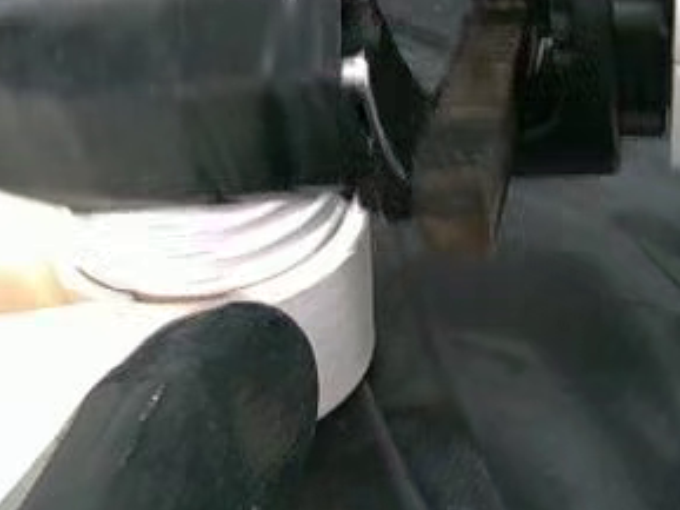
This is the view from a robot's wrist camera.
Operator: Say how much deeper the spot at [34, 287] sits than the spot at [187, 29]. Answer in centimetres. Round it.
Robot: 6
Operator: does the spot at [500, 57] sit further than 5 centimeters away from the lens
Answer yes or no.
Robot: Yes.
Operator: Please report the distance between the lens and the spot at [36, 83]. Answer in centimetres. Round it.
Robot: 11
